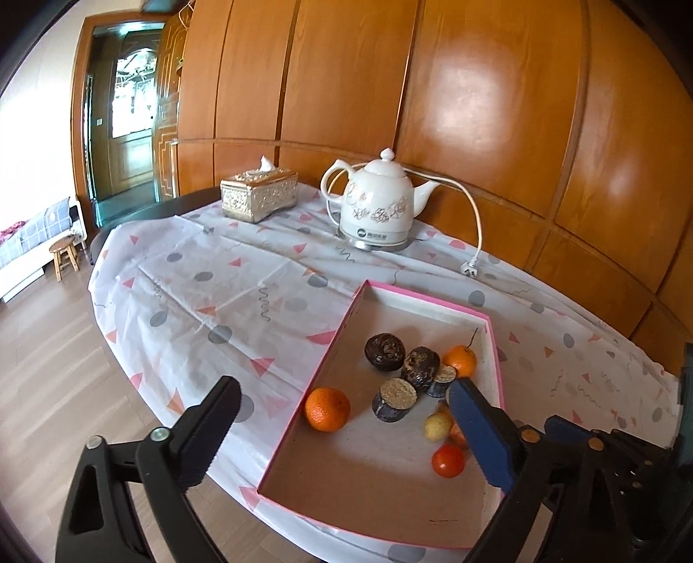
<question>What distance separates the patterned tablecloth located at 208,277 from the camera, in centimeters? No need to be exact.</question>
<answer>Roughly 37 centimeters.</answer>
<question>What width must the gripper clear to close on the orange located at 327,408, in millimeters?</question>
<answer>Roughly 36 millimeters.</answer>
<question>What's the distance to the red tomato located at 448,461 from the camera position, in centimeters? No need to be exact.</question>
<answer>Roughly 17 centimeters.</answer>
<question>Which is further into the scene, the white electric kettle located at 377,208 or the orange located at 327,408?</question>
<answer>The white electric kettle.</answer>
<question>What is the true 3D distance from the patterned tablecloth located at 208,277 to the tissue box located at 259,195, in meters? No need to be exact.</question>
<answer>Roughly 0.25 meters.</answer>
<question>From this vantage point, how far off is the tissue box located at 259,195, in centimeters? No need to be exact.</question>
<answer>Roughly 53 centimeters.</answer>
